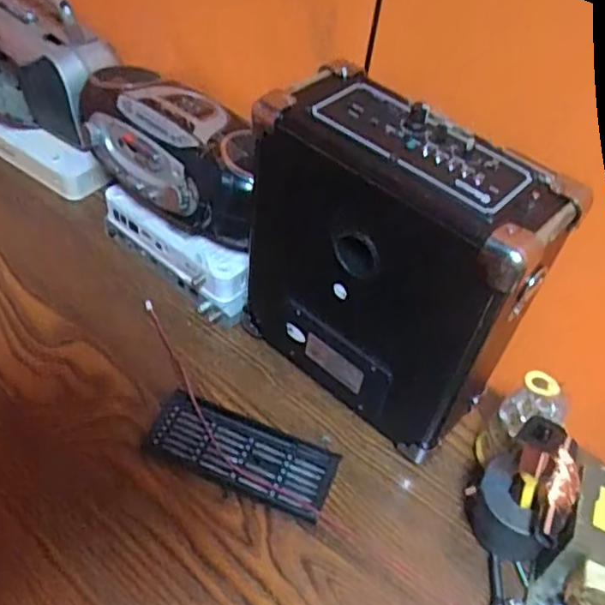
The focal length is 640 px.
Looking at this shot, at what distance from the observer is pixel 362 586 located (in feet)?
1.55

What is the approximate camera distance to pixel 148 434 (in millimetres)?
526

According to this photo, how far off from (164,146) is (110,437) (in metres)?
0.25

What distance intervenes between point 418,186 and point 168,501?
0.30 metres

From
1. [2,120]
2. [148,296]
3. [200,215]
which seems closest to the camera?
[200,215]

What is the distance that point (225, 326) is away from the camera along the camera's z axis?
607 millimetres

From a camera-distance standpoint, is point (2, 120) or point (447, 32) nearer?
point (447, 32)

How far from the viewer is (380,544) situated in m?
0.49

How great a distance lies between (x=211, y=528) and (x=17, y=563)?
144 millimetres

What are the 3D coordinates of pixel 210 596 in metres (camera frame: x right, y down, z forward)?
(-0.067, 0.213, 0.464)

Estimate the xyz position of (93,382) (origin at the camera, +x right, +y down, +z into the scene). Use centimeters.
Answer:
(-19.0, 7.3, 58.1)

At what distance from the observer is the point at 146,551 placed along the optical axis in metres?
0.48

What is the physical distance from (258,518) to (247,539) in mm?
18

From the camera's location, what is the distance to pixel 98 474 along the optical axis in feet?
1.68

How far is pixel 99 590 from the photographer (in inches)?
18.12

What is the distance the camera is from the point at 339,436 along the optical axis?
0.55 metres

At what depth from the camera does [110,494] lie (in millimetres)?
501

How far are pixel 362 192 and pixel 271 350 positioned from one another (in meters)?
0.22

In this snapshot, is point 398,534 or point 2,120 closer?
point 398,534

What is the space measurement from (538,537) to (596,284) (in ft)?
0.64

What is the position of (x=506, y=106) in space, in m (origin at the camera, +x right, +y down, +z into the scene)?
(0.191, -0.184, 0.608)

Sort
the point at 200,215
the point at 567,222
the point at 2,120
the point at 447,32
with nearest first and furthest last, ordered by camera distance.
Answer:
the point at 567,222, the point at 447,32, the point at 200,215, the point at 2,120
